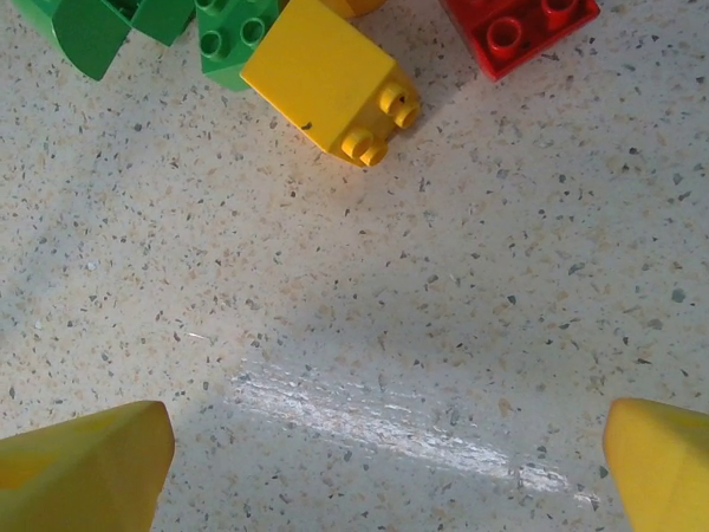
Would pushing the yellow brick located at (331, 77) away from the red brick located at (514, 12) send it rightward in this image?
no
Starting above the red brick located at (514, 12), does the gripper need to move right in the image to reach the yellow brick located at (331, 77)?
no
